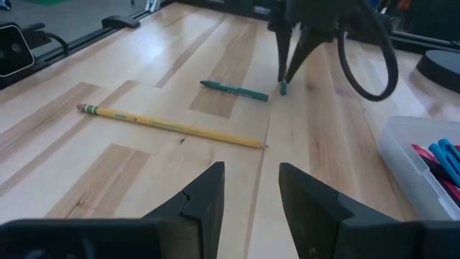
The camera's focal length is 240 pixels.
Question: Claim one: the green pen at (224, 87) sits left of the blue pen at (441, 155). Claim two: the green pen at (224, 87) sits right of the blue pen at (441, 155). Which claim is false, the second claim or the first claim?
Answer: the second claim

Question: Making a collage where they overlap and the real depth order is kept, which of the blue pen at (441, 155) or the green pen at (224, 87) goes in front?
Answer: the blue pen

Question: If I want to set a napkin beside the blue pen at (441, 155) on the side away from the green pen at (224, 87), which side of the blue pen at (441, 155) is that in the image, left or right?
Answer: right

